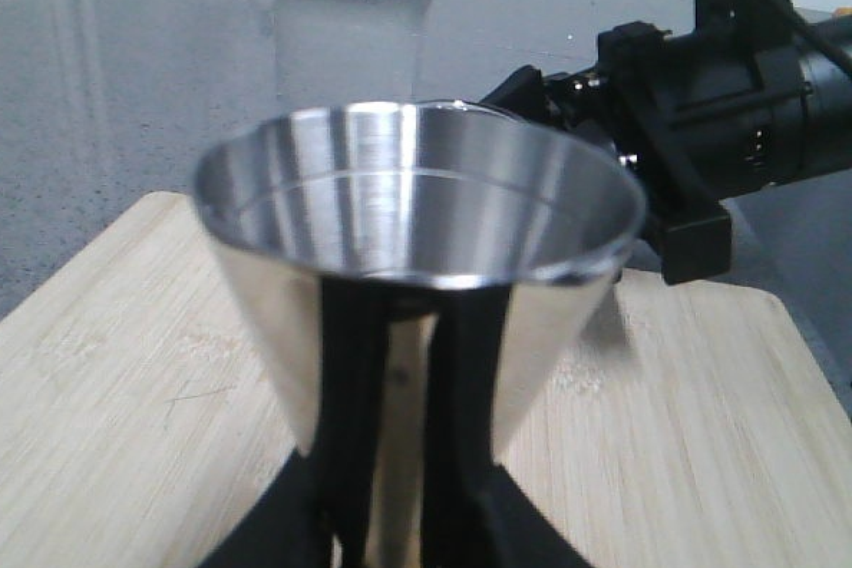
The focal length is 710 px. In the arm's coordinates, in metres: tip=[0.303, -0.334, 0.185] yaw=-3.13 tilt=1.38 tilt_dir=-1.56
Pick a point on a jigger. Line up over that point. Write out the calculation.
Jigger: at (416, 254)
Where the gripper would land: (391, 485)
Error right in the image ≈ 0.000 m
Error up in the image ≈ 0.000 m
Image right, in the arm's axes = (cos(yaw), sin(yaw)) = (cos(-3.13), sin(-3.13)) = (-1.000, -0.012)
Image up, in the arm's axes = (-sin(yaw), cos(yaw)) = (0.012, -1.000)
Move = error right × image right + error up × image up = 0.000 × (-1.000, -0.012) + 0.000 × (0.012, -1.000) = (0.000, 0.000) m
Target = tip + move = (0.303, -0.334) + (0.000, 0.000) = (0.303, -0.334) m
Distance to move = √(0.000² + 0.000²) = 0.000 m
Lined up before moving (within 0.02 m)? 0.000 < 0.02, so yes
